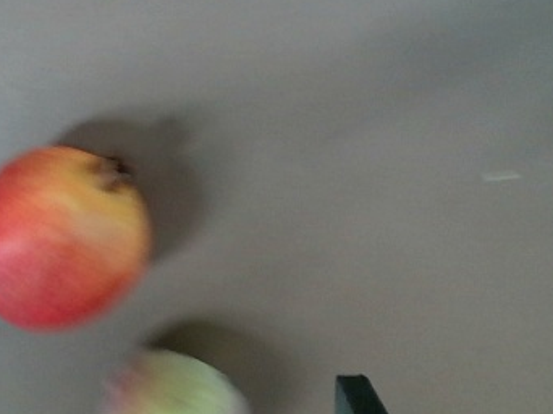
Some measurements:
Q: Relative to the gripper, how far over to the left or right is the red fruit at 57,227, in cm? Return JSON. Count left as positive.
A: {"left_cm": 4.2}
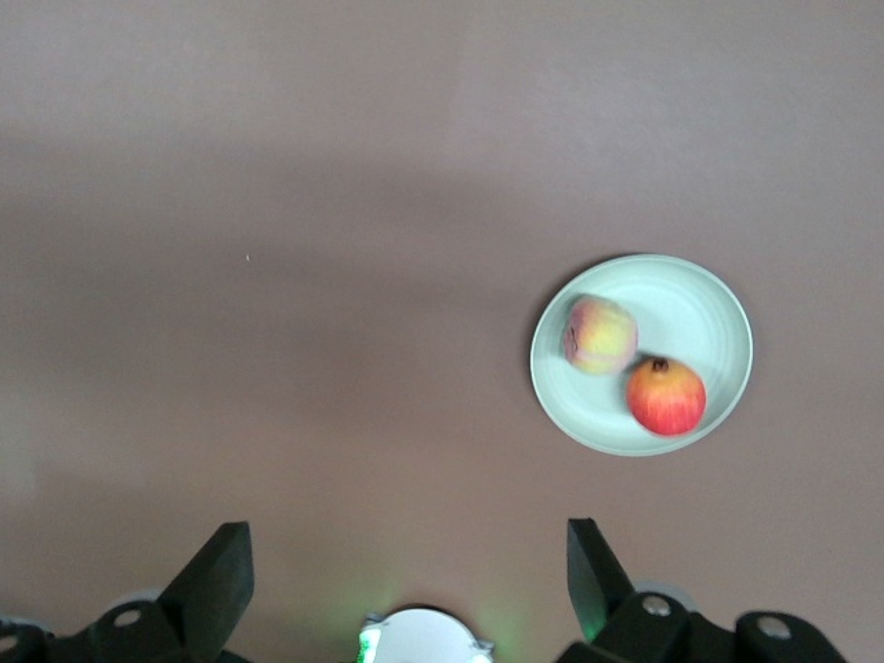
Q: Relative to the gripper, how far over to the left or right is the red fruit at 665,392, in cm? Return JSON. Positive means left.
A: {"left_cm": -23.4}
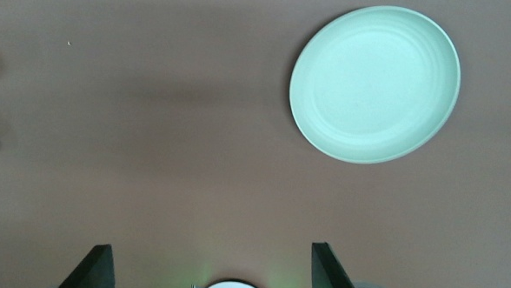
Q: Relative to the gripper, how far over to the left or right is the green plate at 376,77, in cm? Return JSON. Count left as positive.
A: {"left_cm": -21.5}
